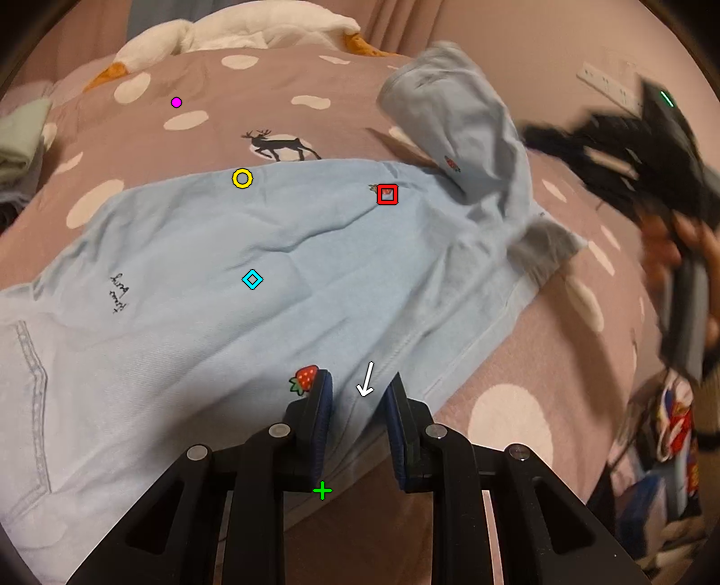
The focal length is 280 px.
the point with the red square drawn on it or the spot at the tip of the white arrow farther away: point with the red square drawn on it
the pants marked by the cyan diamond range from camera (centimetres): 13.1
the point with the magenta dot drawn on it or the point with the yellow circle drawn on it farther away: point with the magenta dot drawn on it
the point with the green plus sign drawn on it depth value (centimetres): 9.3
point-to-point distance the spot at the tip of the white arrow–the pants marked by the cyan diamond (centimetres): 7.7
